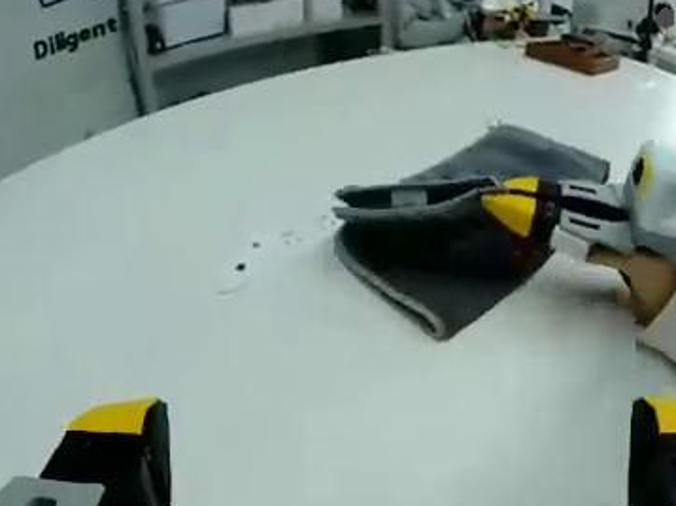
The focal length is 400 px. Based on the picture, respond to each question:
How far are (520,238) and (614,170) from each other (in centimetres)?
28.1

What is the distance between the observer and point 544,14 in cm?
327.6

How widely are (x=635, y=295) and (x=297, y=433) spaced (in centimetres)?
29.0

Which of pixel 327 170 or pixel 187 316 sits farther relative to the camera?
pixel 327 170

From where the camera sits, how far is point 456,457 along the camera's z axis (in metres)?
0.220

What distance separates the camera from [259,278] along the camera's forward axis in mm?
363

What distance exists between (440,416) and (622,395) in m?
0.141

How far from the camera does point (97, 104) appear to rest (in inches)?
77.74

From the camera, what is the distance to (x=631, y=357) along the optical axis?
0.251 metres

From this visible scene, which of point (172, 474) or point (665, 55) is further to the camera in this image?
point (665, 55)

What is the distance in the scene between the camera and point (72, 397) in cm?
26.2

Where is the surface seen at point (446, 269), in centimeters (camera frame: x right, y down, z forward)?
(9.5, 1.5, 34.5)

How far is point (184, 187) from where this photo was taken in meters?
0.505

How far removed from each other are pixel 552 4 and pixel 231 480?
506.3cm

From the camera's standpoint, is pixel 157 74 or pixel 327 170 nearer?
pixel 327 170

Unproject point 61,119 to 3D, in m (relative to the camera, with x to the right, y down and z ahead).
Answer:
(-1.683, -0.735, 1.867)

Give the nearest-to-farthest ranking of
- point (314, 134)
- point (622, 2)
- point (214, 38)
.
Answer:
point (314, 134), point (214, 38), point (622, 2)

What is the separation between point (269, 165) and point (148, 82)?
4.970 ft

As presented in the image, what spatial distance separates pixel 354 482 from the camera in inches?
8.49

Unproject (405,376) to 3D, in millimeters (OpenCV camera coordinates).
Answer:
(46, 89, 274)

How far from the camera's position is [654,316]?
253mm

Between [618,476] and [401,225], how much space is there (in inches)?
10.78

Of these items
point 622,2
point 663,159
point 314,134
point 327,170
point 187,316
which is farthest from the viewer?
point 622,2
